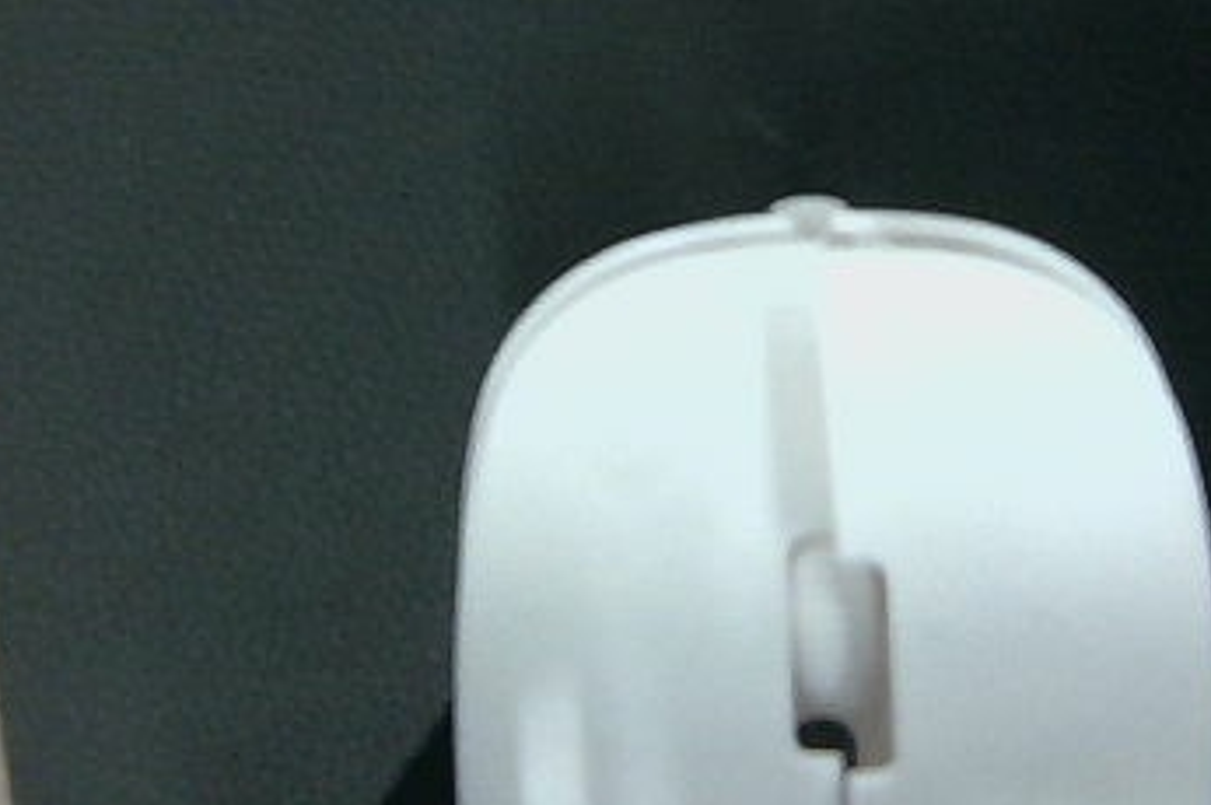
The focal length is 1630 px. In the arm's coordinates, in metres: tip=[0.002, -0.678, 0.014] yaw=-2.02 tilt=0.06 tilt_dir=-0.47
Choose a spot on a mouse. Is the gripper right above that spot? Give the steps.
Mouse: pixel (838, 635)
Spot straight below the gripper: (812, 750)
Gap right in the image ≈ -0.001 m
Gap up in the image ≈ 0.024 m
Image right, in the arm's axes = (cos(yaw), sin(yaw)) = (cos(-2.02), sin(-2.02)) = (-0.434, -0.901)
Image up, in the arm's axes = (-sin(yaw), cos(yaw)) = (0.901, -0.434)
Move = gap right × image right + gap up × image up = -0.001 × (-0.434, -0.901) + 0.024 × (0.901, -0.434) = (0.022, -0.010) m
Target = tip + move = (0.002, -0.678) + (0.022, -0.010) = (0.024, -0.688) m
Distance to move = √(0.022² + (-0.010)²) = 0.024 m
Lined up (within 0.02 m)? 0.024 ≥ 0.02, so no
